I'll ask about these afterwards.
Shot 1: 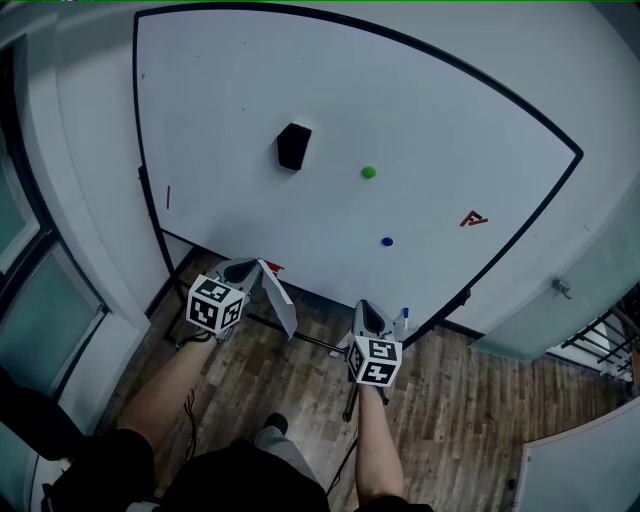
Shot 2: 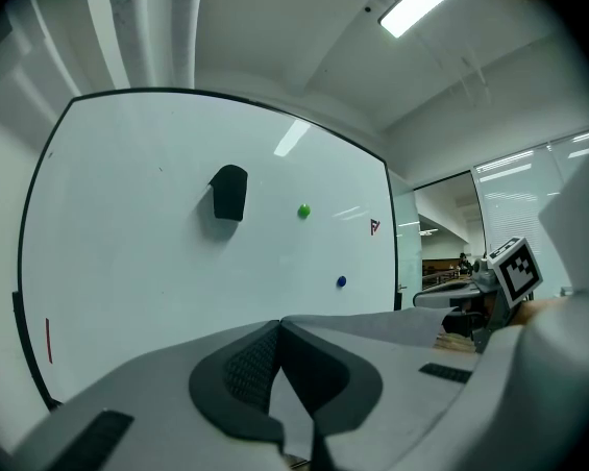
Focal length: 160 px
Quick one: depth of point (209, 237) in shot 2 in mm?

282 millimeters

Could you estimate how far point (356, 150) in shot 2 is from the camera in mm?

550 millimeters

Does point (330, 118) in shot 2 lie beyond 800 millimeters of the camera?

Yes

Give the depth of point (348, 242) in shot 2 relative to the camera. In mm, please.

457 millimeters

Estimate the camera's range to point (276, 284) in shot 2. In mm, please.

335 millimeters

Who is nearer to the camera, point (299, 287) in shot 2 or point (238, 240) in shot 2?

Point (238, 240) in shot 2

